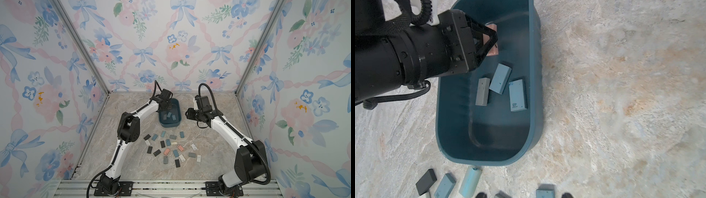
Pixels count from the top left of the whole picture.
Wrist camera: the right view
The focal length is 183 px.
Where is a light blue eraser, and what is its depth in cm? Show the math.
Pixel: (517, 95)
Edges: (515, 80), (519, 110)
Span in pixels = sqrt((519 - 515)^2 + (110 - 80)^2) = 30 px
Actual span ≈ 4.5 cm
Distance = focal length * actual span / span in pixels = 183 * 4.5 / 30 = 27.4 cm
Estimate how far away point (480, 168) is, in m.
0.309
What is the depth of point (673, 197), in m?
0.196
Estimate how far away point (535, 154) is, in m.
0.272
